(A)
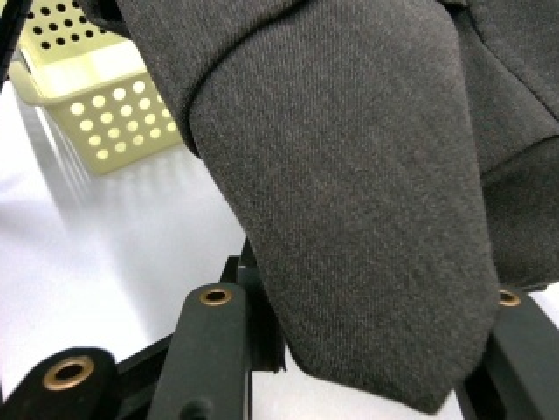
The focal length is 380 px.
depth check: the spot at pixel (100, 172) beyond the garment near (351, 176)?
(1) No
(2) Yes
2
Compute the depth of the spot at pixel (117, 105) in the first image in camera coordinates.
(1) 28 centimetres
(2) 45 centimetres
1
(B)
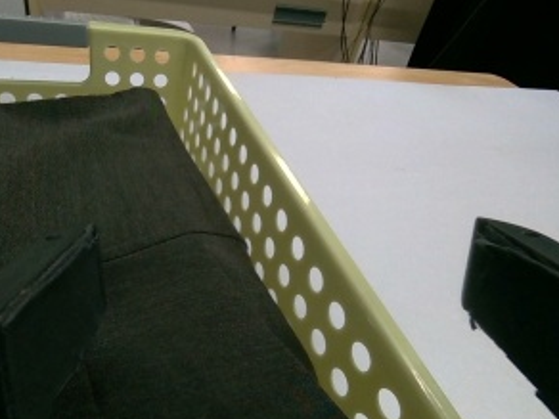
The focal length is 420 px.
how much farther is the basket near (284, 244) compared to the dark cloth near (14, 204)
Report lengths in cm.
3 centimetres.
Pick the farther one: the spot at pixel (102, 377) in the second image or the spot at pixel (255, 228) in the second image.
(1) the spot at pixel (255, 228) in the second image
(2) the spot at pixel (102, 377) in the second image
1
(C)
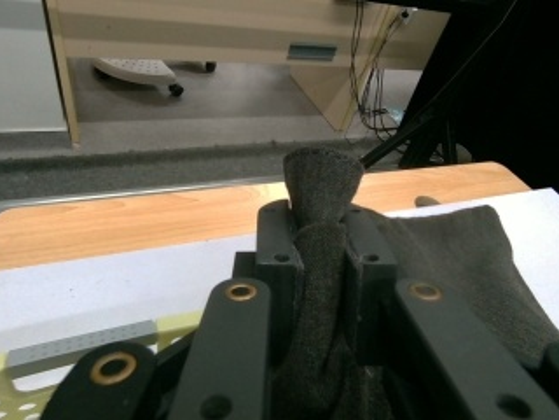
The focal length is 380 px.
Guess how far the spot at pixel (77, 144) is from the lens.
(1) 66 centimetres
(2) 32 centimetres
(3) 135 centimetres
3
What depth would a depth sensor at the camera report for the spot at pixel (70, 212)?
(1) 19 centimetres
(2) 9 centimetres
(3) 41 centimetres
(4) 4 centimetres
3
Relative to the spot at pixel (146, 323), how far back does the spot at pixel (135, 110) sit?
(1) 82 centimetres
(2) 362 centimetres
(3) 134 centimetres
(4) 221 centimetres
3
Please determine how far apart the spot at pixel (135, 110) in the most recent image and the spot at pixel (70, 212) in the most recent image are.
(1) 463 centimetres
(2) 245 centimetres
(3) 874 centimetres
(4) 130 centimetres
4
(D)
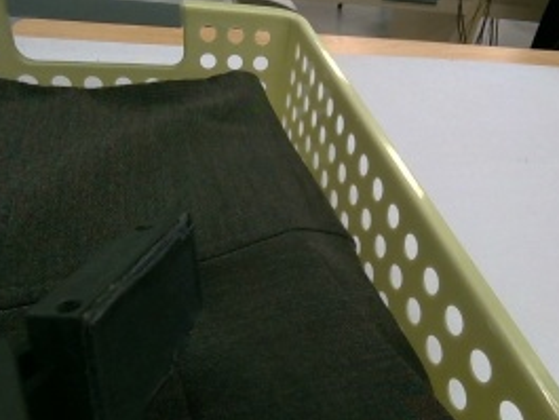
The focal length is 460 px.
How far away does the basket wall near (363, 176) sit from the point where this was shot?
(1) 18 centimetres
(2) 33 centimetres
1
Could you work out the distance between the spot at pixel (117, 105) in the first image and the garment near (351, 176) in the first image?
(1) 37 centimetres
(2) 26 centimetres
2
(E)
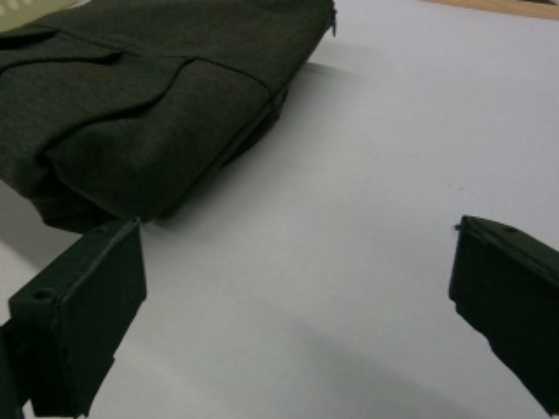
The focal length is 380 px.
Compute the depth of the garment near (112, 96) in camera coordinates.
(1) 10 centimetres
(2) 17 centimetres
2
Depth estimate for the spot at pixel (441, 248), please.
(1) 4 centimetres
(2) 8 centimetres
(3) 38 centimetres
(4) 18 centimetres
4
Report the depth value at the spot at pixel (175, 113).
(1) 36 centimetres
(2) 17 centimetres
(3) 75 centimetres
2
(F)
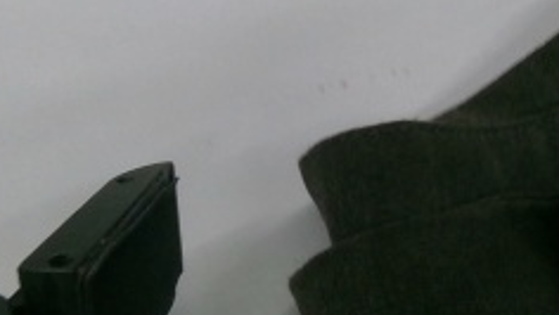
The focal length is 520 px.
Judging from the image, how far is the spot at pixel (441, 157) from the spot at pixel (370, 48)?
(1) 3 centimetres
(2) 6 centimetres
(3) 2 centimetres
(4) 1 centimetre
2
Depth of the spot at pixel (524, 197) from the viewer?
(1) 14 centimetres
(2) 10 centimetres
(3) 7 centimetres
2
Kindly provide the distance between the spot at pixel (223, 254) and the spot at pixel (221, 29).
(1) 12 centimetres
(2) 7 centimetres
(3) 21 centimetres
2
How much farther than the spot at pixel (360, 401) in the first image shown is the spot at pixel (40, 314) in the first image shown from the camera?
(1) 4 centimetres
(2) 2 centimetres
1
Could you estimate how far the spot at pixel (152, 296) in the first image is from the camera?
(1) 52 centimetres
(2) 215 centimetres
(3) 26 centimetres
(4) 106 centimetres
3
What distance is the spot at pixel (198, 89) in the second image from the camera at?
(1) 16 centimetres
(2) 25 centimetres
2
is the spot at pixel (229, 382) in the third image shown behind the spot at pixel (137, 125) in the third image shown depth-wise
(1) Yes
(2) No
2
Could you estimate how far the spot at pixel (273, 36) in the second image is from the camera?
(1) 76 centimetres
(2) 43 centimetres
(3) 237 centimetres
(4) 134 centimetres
3
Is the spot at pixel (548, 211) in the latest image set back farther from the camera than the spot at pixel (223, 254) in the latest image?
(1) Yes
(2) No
2
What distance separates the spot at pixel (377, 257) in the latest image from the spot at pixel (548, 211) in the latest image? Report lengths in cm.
4 centimetres.
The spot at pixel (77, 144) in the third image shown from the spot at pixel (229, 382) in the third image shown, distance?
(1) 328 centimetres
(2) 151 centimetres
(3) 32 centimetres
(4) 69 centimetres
2
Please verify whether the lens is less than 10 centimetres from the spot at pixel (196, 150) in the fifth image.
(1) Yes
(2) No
2
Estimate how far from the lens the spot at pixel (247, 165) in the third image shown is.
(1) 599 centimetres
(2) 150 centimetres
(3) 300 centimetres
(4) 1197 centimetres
2
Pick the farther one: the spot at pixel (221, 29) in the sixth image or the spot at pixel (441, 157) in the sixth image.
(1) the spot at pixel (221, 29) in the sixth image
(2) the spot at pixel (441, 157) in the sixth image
1
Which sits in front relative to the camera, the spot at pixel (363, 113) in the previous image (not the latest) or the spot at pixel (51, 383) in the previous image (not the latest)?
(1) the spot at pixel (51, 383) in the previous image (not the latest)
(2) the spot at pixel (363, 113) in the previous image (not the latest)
1
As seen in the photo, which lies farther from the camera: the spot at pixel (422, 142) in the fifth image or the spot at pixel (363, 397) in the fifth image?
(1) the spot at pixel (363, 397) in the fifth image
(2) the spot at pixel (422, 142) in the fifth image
2
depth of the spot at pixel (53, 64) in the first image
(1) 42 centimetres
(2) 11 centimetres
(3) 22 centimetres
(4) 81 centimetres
1
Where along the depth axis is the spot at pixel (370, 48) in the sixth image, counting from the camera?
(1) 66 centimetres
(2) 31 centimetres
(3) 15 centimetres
3
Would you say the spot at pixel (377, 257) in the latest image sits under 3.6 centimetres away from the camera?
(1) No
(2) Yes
1
